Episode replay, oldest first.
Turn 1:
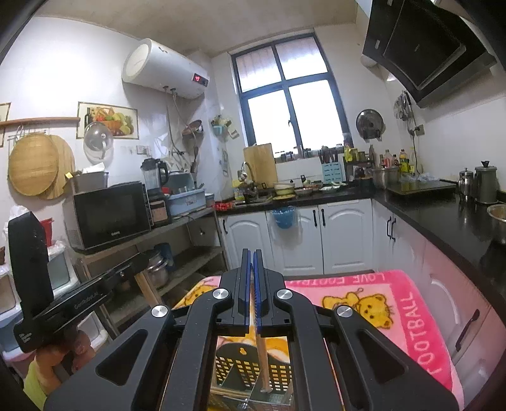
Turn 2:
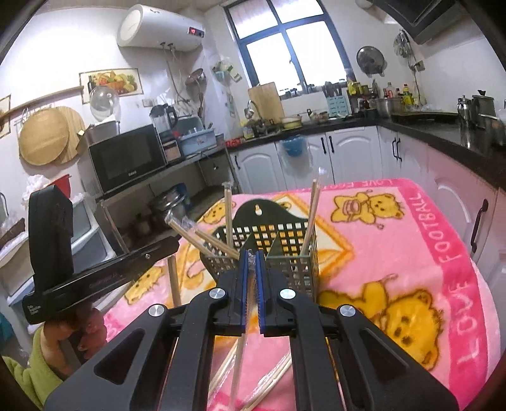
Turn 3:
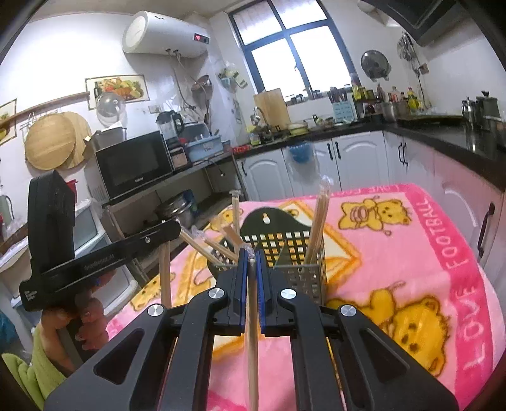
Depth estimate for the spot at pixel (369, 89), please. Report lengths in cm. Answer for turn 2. About 132 cm
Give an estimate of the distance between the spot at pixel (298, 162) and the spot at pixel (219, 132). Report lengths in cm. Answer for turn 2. About 91 cm
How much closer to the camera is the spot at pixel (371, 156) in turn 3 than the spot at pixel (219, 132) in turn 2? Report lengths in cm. 70 cm
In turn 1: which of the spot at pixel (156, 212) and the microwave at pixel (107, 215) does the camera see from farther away The spot at pixel (156, 212)
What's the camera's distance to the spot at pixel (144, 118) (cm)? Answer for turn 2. About 130 cm
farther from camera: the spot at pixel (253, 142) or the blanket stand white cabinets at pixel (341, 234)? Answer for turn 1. The spot at pixel (253, 142)
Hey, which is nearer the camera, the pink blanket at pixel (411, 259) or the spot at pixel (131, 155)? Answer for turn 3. The pink blanket at pixel (411, 259)
